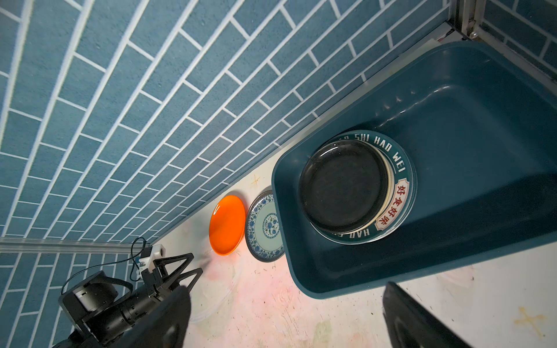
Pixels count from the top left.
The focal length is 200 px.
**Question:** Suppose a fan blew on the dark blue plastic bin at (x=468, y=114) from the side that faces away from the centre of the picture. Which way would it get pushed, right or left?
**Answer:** Left.

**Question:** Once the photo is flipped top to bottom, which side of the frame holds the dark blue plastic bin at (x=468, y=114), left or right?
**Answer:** Right.

